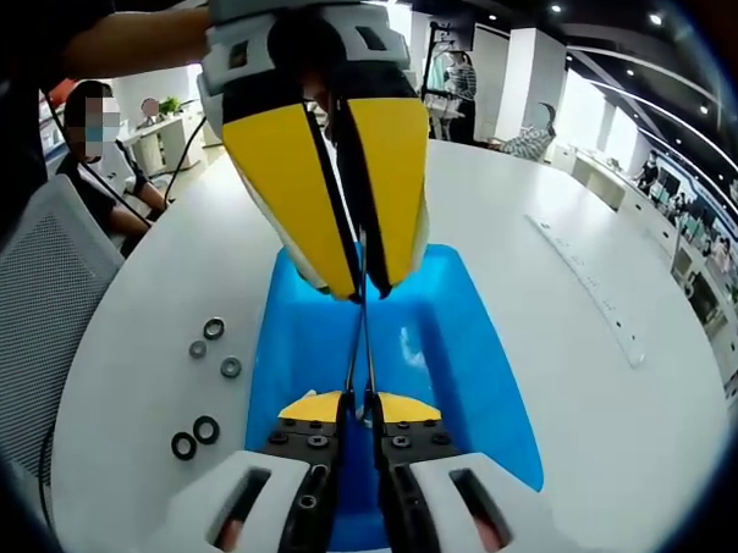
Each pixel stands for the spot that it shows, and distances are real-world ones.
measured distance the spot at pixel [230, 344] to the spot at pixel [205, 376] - 3.1 cm.
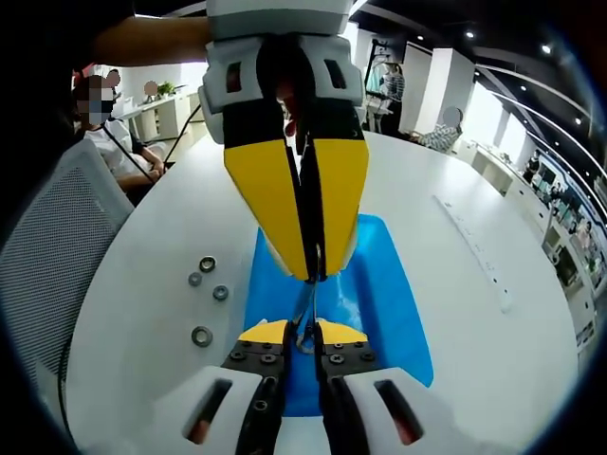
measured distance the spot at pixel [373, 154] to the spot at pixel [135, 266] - 56.0 cm.
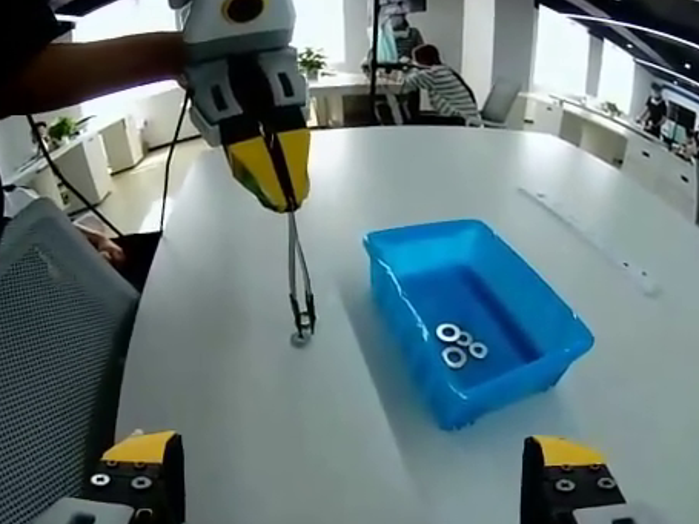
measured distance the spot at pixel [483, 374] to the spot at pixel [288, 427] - 14.4 cm.
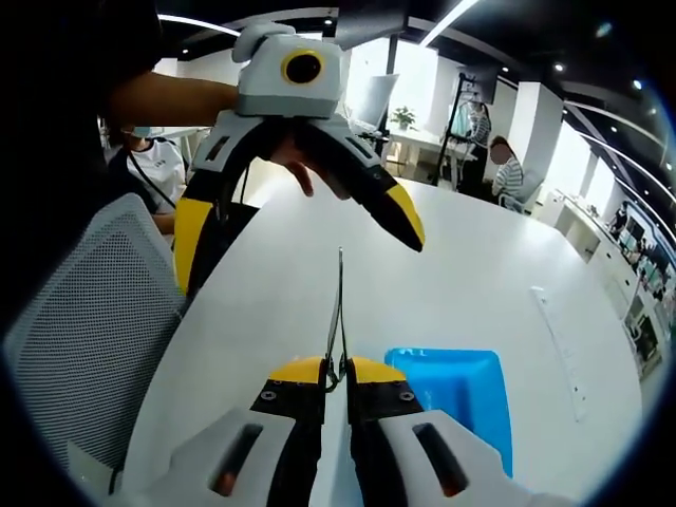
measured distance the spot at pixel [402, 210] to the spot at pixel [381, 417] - 12.7 cm.
